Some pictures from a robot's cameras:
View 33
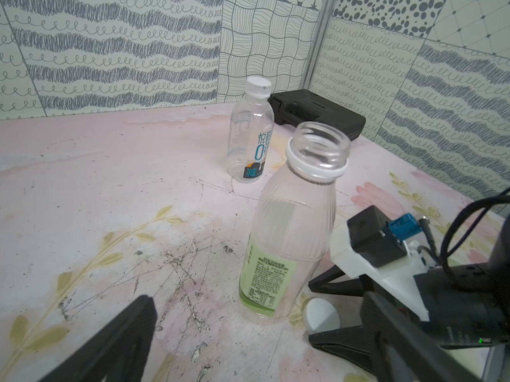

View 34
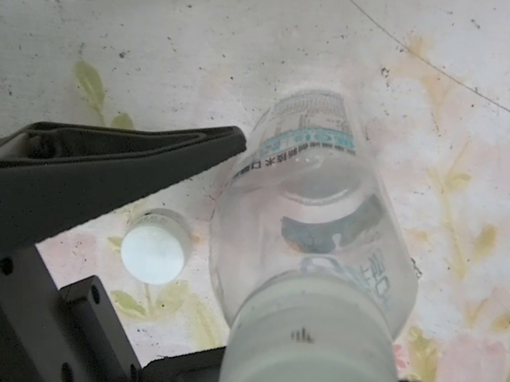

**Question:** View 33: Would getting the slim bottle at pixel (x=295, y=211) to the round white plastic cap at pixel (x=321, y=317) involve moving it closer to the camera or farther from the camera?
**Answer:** farther

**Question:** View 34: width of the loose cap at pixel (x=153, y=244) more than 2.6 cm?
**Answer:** Yes.

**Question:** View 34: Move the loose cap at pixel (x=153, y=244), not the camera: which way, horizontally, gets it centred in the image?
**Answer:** right

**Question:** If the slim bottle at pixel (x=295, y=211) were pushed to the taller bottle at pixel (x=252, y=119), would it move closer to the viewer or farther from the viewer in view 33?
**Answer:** farther

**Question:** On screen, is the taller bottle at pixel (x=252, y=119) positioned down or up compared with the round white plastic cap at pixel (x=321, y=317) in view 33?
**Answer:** up

